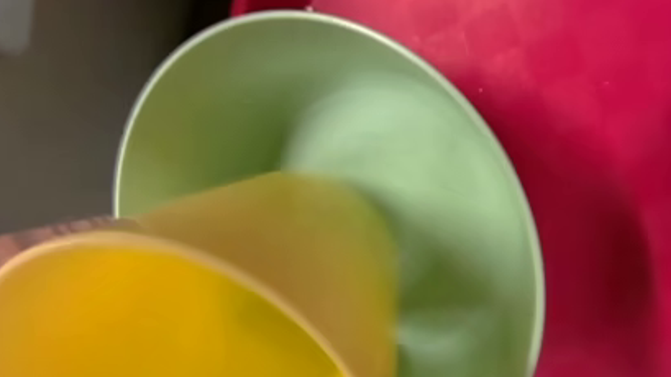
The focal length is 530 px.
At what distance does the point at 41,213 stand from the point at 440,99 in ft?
0.453

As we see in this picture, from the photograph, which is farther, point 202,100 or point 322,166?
point 322,166

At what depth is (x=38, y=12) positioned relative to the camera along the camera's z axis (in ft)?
0.496

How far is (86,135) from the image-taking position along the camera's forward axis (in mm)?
183

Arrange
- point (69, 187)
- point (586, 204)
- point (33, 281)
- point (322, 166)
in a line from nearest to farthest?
1. point (33, 281)
2. point (586, 204)
3. point (322, 166)
4. point (69, 187)

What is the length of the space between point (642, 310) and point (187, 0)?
16.8cm

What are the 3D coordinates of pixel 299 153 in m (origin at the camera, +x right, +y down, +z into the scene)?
(-0.011, -0.011, 0.167)

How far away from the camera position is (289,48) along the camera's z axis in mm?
132

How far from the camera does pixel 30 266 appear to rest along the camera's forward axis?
4.18 inches

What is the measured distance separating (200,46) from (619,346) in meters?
0.131

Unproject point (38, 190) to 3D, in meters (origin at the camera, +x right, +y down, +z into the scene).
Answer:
(-0.096, 0.001, 0.180)

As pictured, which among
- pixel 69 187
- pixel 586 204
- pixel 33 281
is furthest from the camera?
pixel 69 187

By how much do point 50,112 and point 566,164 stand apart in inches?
5.93

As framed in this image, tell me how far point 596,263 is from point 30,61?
164mm

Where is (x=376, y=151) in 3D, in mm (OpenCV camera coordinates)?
(12, -10, 155)

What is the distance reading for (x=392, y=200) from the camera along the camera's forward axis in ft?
0.511

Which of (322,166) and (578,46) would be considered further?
(322,166)

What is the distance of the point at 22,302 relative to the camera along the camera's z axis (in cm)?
10.9

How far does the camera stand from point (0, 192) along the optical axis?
0.558ft

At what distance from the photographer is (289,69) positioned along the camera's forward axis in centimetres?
14.1

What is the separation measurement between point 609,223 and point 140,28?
15.2cm

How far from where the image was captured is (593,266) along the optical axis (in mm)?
135
